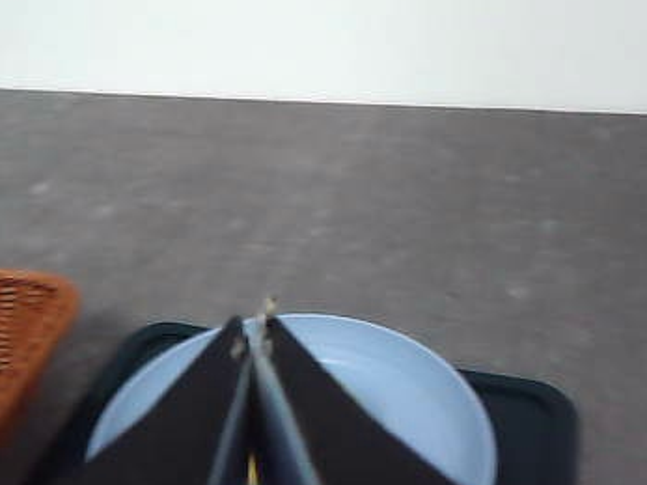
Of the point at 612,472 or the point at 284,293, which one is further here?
the point at 284,293

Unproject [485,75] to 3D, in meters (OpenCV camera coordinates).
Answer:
(0.146, -0.151, 0.767)

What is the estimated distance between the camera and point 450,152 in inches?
28.25

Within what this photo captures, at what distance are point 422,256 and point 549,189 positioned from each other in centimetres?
13.1

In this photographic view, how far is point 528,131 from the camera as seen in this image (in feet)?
2.421

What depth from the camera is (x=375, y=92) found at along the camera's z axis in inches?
31.50

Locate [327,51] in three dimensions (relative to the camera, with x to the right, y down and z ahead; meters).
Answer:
(0.004, -0.181, 0.788)

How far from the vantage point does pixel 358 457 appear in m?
0.090

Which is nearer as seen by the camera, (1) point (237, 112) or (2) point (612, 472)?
(2) point (612, 472)

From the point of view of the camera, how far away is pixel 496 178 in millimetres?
678

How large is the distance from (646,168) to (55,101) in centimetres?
56.8

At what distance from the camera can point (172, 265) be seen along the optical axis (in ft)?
1.975

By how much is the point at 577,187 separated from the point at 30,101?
55.1 cm

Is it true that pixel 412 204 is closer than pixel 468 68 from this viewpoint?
Yes

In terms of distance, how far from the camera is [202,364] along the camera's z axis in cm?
11.1

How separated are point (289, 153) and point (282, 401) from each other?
25.09 inches

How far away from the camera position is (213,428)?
9.5 centimetres
